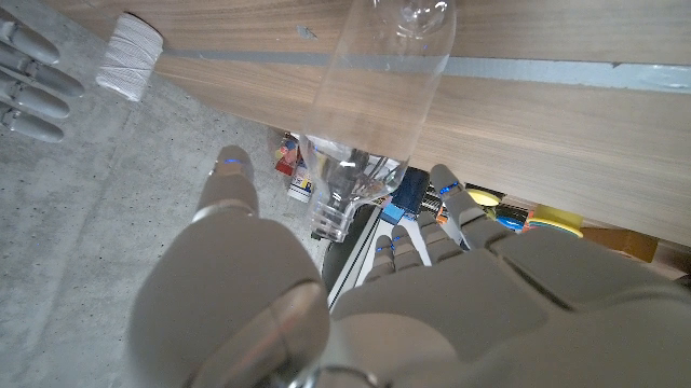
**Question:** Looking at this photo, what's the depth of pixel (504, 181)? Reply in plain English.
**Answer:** Seen from the camera, pixel (504, 181) lies at a depth of 32.5 centimeters.

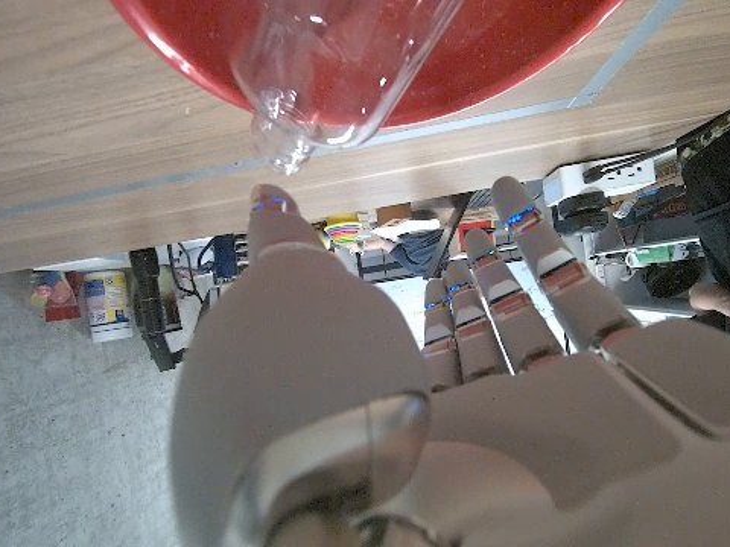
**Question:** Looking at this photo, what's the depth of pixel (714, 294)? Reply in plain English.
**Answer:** Seen from the camera, pixel (714, 294) lies at a depth of 103.0 centimeters.

